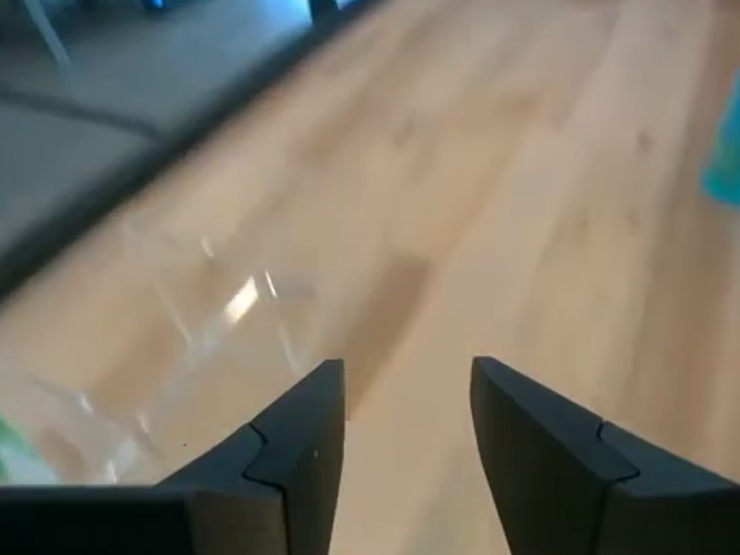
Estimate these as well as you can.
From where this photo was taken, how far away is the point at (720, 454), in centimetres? 19.3
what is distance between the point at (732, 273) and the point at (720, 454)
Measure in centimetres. 9.8
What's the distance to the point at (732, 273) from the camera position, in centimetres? 24.7
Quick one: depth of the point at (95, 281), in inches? 11.9
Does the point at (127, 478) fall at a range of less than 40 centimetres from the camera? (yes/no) Yes.
